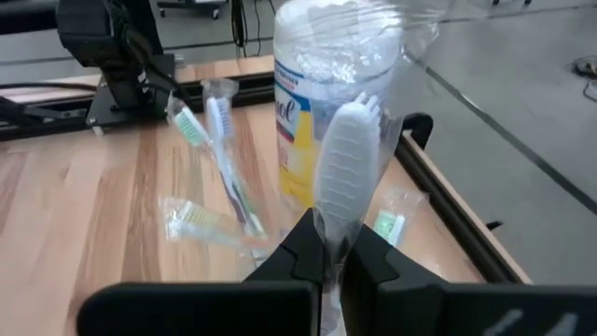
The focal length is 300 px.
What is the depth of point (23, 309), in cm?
28.2
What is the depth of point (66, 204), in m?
0.368
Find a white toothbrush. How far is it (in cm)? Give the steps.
Location: (347, 172)
Opposite edges: (317, 166), (376, 179)
Size in pixels = sqrt((376 - 317)**2 + (179 - 166)**2) = 60 px
Real size ~ 1.6 cm
Depth = focal length * real size / size in pixels = 300 * 1.6 / 60 = 8.0 cm
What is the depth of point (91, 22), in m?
0.371
